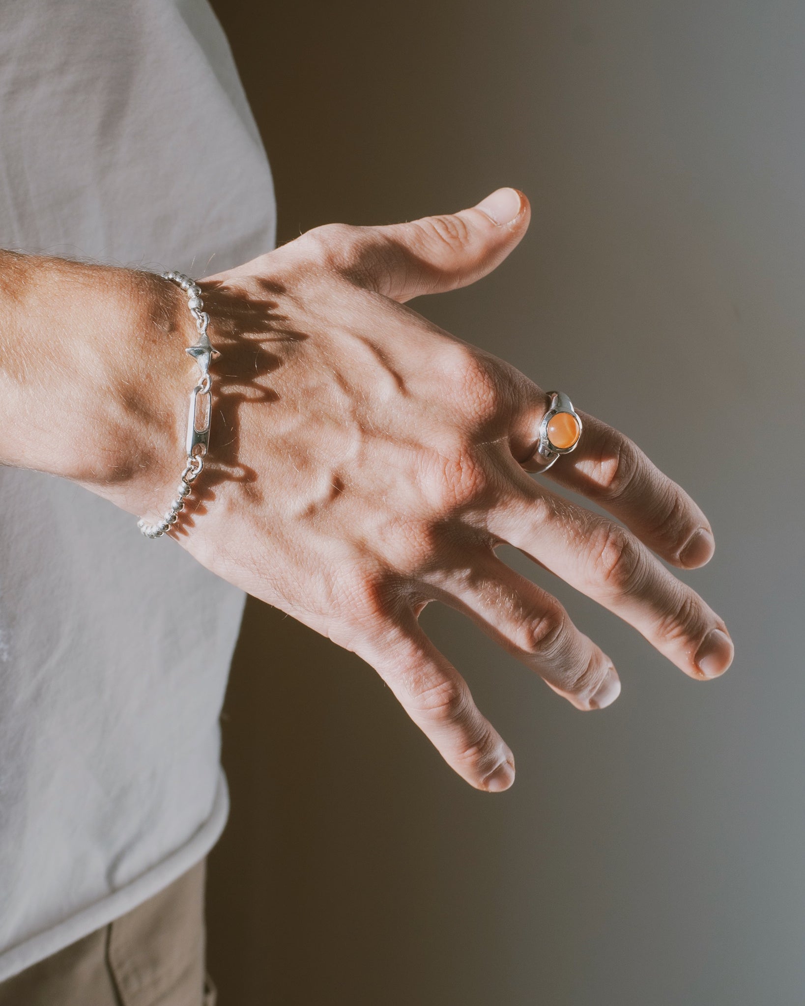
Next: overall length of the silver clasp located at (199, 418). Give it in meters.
0.02m
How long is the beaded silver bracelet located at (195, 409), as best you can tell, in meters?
0.06m
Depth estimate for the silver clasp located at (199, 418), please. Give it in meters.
0.22m
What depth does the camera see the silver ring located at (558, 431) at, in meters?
0.24m
